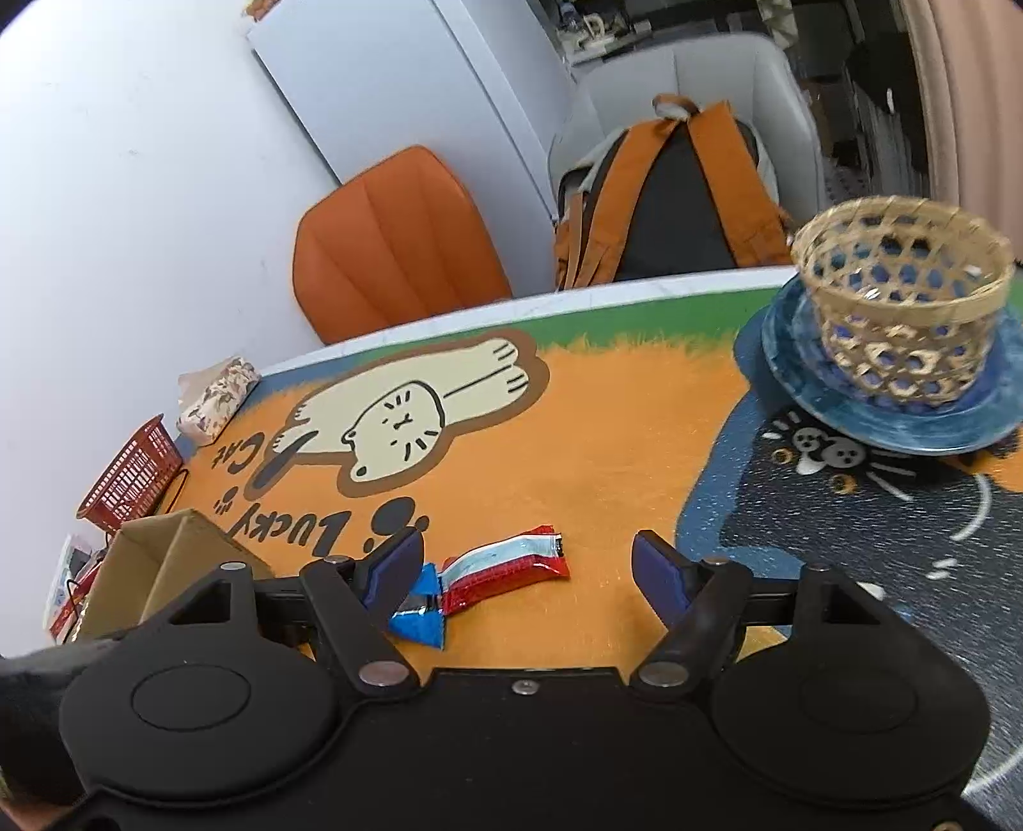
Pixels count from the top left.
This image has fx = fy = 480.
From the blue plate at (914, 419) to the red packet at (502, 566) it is 204 millimetres.
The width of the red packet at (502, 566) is 25 millimetres.
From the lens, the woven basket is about 204 millimetres away.
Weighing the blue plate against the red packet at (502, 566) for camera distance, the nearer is the blue plate.
